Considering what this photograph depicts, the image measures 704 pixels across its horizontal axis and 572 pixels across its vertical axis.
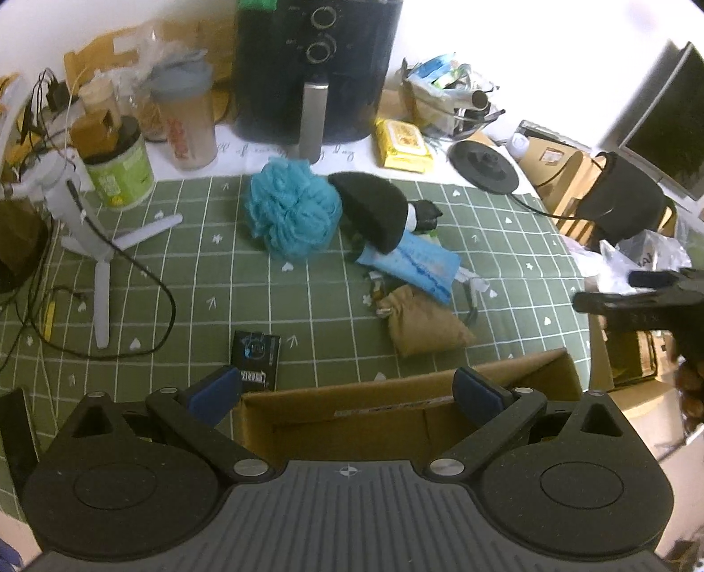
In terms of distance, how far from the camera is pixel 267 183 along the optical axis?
1.140 feet

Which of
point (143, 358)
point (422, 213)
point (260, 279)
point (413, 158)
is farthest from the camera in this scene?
point (413, 158)

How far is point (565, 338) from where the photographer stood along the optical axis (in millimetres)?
450

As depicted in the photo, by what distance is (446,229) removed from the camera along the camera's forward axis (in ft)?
1.64

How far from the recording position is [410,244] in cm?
41.9

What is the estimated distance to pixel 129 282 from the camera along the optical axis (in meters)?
0.36

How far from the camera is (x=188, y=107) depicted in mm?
355

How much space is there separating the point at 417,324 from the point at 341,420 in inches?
5.48

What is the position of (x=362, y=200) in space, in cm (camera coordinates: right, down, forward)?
(1.2, -10.4, 39.7)

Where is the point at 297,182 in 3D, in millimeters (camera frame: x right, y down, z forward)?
(-62, -119, 365)

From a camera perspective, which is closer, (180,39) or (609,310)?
(609,310)

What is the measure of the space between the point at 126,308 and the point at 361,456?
0.33 meters

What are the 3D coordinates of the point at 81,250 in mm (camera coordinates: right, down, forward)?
(-393, -54, 362)

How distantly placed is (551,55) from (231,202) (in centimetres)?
94.7

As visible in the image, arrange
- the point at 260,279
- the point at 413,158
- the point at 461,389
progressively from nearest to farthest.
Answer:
the point at 461,389
the point at 260,279
the point at 413,158

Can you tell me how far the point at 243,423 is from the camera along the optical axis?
173 millimetres

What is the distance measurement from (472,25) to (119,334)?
97.5 centimetres

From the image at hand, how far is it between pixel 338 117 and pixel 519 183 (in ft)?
1.31

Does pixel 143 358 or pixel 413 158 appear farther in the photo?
pixel 413 158

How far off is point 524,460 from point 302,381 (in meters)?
0.32

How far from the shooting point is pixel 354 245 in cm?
45.5

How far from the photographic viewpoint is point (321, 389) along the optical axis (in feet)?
0.63

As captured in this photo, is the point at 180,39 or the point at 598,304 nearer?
the point at 598,304
